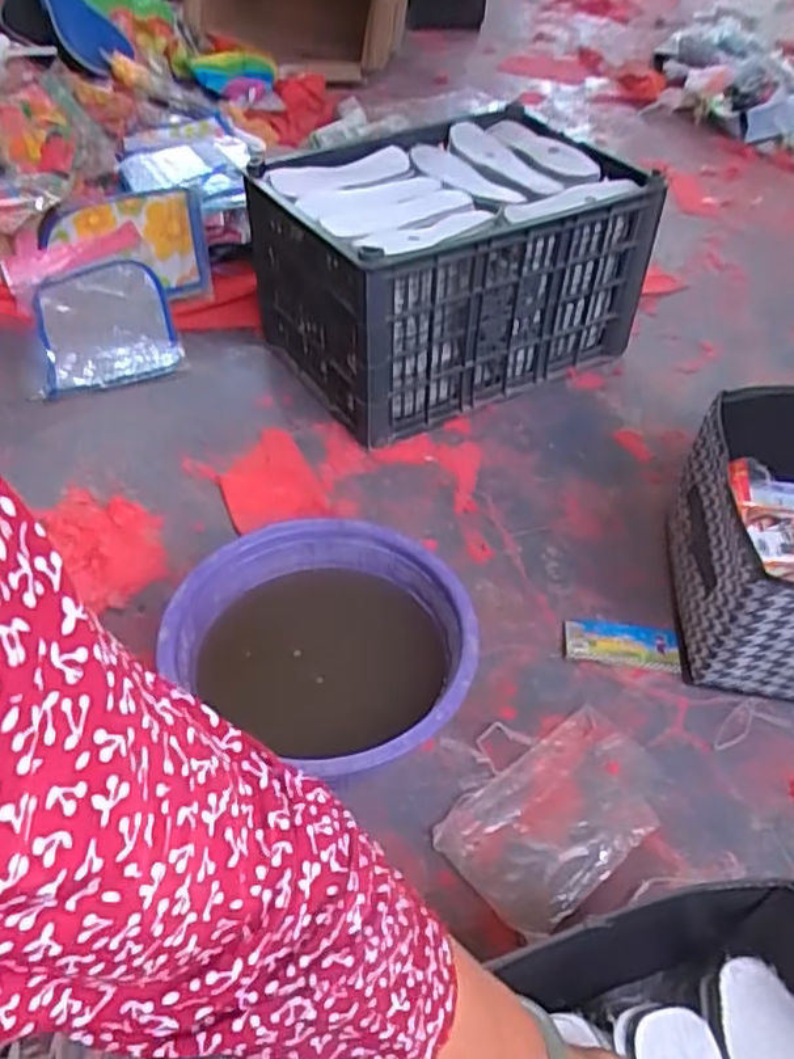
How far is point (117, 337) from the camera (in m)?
1.270
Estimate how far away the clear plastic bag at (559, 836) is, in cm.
73.9
